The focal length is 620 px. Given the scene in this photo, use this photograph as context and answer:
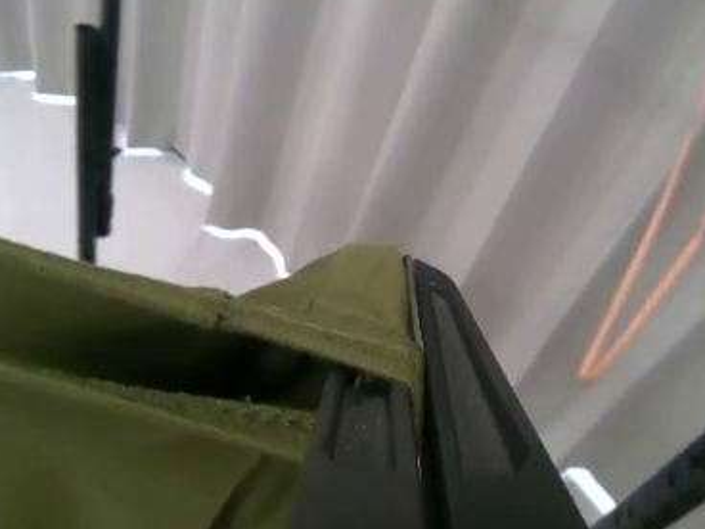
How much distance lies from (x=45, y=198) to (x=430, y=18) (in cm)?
103.7

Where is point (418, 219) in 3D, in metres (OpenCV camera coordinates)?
(0.140, -0.093, 1.324)

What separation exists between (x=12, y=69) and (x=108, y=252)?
0.81 m

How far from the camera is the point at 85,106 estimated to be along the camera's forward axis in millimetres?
750

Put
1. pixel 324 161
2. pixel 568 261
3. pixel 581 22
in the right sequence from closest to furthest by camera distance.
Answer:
pixel 581 22 → pixel 568 261 → pixel 324 161

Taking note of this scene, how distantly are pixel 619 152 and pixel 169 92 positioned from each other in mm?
1109

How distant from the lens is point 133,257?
1486mm

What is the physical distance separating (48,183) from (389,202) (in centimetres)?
90.4

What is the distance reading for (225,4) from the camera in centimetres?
137.4

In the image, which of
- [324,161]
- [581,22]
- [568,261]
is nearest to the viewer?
[581,22]

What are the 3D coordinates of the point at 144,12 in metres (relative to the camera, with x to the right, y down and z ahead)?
(-0.507, -0.613, 1.534)

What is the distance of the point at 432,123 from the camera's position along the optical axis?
1212 mm

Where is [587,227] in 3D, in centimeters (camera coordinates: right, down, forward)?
(42.1, -6.6, 111.8)

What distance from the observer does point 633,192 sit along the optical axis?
1.05m

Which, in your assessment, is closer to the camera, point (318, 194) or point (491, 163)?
point (491, 163)

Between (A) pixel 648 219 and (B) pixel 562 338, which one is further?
(B) pixel 562 338

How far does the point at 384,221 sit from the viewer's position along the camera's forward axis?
135.3 centimetres

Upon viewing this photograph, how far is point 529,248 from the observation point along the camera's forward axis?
1.21 metres

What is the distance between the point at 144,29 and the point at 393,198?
2.583 ft

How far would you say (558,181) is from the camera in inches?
44.02

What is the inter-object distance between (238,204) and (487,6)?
2.640ft

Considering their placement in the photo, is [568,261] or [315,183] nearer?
[568,261]

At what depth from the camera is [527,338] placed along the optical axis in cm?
126.5
